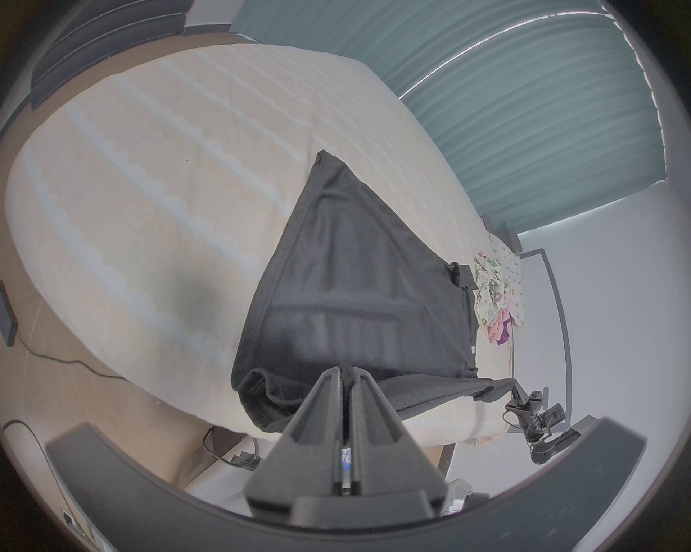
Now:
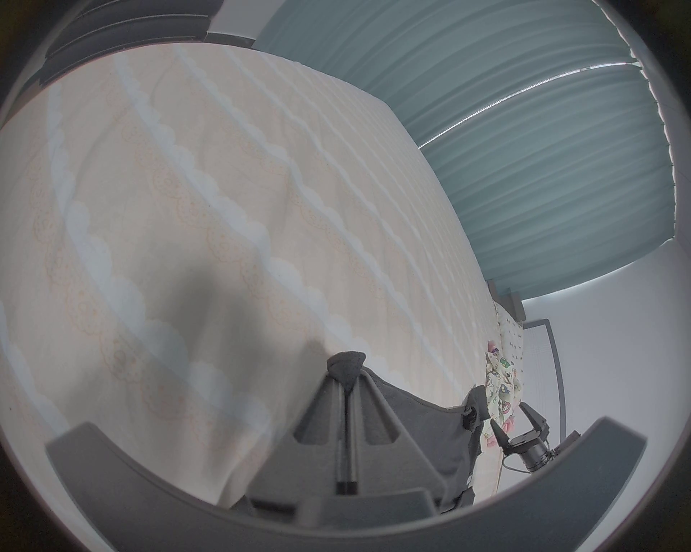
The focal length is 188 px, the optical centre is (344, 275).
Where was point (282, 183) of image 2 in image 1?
[312, 109]
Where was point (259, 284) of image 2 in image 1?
[313, 138]
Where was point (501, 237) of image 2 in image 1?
[491, 173]
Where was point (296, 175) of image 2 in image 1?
[317, 107]
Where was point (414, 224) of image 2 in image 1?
[389, 139]
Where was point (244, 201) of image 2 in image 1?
[300, 114]
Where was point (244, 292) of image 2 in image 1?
[309, 139]
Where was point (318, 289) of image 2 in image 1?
[335, 146]
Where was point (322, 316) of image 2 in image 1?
[338, 155]
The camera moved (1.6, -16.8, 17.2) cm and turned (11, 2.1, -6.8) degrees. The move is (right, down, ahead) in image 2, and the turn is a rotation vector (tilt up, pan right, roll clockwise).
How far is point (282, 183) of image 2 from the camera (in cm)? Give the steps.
Match in image 1: (312, 109)
Lens distortion: too large to triangulate
Depth by eye ≈ 14.1 cm
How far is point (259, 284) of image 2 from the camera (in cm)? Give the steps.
Match in image 1: (313, 138)
Lens distortion: too large to triangulate
Depth by eye ≈ 10.6 cm
